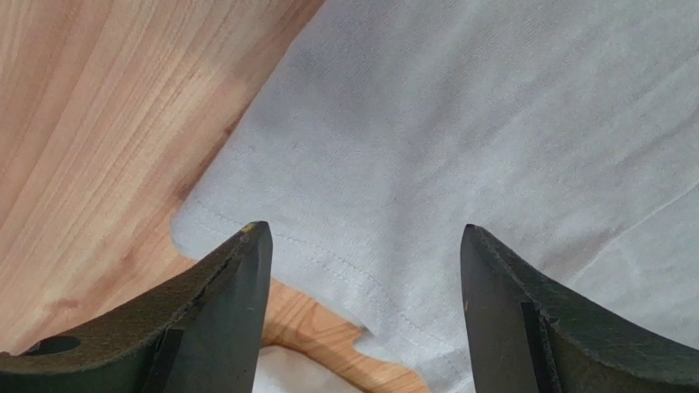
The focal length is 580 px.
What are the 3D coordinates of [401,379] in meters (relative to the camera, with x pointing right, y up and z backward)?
(0.026, -0.088, -0.283)

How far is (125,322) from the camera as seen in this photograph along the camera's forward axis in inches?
3.34

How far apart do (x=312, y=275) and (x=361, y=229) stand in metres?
0.04

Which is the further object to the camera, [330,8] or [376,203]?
[376,203]

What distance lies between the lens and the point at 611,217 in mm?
193

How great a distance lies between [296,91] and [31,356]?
4.86 inches

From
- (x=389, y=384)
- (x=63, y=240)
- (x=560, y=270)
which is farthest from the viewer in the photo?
(x=389, y=384)

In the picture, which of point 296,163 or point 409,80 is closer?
point 409,80

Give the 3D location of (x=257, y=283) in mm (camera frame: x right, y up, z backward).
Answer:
(-20, -19, -131)

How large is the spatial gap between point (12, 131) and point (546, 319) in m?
0.20

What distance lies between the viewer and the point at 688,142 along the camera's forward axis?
168mm

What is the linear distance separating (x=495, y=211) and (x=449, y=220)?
0.055 feet

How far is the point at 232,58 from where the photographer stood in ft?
0.57

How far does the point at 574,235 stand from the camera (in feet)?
0.66

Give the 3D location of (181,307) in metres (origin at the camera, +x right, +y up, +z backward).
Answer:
(-0.026, -0.017, -0.090)

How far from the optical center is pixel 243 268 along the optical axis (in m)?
0.12

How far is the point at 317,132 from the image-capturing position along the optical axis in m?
0.19

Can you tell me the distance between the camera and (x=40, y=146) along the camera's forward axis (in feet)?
0.70

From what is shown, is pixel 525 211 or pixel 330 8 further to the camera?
pixel 525 211

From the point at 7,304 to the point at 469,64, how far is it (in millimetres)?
258

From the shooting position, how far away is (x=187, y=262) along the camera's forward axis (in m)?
0.25

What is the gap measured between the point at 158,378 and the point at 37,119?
165 mm

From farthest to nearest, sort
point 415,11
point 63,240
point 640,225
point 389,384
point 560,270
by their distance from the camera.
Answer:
point 389,384 → point 63,240 → point 560,270 → point 640,225 → point 415,11
